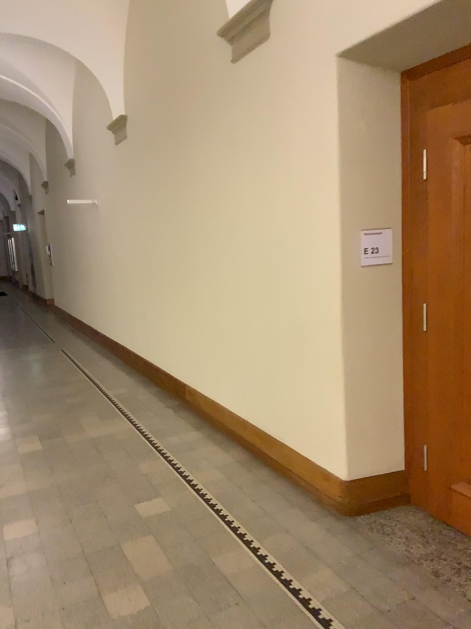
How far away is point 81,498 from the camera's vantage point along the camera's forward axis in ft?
11.7

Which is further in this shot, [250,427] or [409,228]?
[250,427]

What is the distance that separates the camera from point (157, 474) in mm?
3879

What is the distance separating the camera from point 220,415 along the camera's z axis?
15.3 feet

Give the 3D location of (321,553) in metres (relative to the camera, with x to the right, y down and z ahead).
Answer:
(0.48, 1.34, 2.84)

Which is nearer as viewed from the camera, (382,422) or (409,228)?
(409,228)

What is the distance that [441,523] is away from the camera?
303 centimetres

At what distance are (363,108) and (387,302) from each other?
1.14 m

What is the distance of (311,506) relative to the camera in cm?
332

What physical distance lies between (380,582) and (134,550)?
1.34 metres

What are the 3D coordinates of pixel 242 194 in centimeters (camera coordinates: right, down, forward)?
(6, -86, 395)

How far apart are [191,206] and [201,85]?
3.38 ft

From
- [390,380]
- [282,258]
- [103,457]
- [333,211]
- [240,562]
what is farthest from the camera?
[103,457]

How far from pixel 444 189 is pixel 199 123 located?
2446mm

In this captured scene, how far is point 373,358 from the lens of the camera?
10.4 feet

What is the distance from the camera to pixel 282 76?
10.9 ft

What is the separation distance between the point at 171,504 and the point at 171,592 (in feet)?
2.87

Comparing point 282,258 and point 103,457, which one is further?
point 103,457

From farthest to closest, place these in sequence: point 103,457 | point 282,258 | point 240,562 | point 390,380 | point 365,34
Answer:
point 103,457, point 282,258, point 390,380, point 240,562, point 365,34

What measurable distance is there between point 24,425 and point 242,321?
239cm

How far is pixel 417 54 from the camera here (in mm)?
2729

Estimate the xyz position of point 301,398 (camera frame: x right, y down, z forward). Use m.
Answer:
(0.46, 0.61, 3.54)

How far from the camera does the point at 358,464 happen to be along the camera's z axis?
3.21 m
